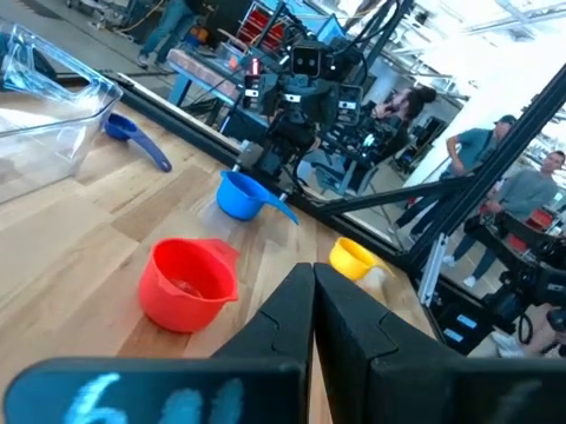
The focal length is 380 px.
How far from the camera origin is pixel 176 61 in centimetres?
172.0

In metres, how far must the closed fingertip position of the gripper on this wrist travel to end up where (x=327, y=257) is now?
0.541

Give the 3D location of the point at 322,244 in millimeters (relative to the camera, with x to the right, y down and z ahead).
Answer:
(70, 58, 681)

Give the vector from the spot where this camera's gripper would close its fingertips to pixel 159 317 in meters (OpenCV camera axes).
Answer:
(-0.110, 0.066, 0.201)

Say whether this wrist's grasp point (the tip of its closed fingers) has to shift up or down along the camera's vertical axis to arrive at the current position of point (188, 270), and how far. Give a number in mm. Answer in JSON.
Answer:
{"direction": "down", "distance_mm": 35}

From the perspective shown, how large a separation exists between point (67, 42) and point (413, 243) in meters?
4.140

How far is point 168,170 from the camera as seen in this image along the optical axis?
1.908 feet

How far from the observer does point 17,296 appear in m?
0.270

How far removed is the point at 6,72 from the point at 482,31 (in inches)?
201.84

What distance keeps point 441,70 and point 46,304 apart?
5152 millimetres

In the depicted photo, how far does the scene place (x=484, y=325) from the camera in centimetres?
86.6

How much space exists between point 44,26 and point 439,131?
169.34 inches

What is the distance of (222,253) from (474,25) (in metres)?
5.152

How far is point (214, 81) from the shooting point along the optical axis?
1.722m

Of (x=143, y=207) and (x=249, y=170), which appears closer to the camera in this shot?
(x=143, y=207)

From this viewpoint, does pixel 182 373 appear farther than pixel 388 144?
No

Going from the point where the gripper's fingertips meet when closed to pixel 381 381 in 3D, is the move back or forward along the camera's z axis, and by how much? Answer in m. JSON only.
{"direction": "back", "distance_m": 0.053}

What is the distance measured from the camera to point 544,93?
2.265ft

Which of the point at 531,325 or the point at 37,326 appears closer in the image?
the point at 37,326

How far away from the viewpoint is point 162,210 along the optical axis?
47.9 cm

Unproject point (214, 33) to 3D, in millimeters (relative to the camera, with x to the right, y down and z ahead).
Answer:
(-756, -1954, 4172)

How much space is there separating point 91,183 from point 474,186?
0.667m

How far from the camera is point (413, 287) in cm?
75.9

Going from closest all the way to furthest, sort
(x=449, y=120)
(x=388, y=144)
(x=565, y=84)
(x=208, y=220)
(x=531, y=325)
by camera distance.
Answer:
1. (x=208, y=220)
2. (x=565, y=84)
3. (x=531, y=325)
4. (x=388, y=144)
5. (x=449, y=120)

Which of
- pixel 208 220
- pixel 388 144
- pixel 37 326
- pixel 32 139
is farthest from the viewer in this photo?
pixel 388 144

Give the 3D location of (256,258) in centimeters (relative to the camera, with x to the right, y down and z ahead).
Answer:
(-3.5, 6.2, 50.8)

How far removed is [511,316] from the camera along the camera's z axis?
842 millimetres
